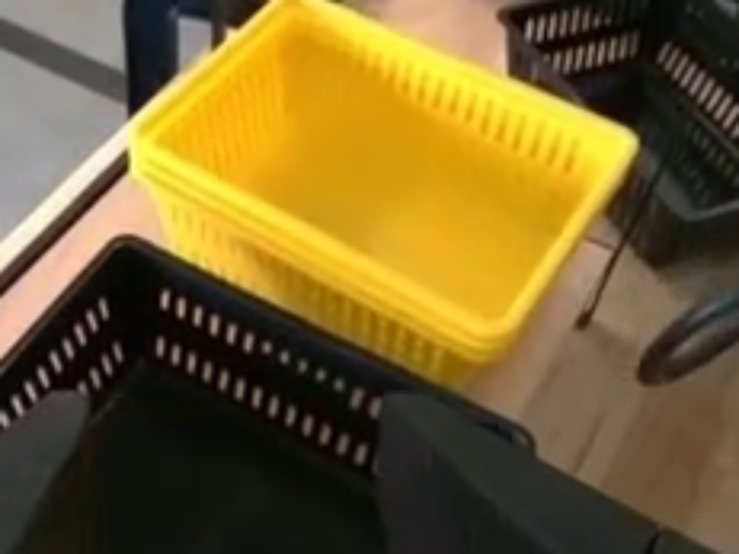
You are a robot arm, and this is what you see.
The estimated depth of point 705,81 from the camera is 59.1 centimetres.
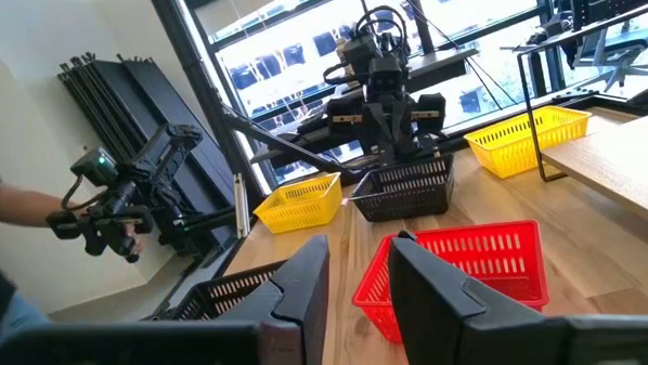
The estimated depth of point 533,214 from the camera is 42.7 centimetres.
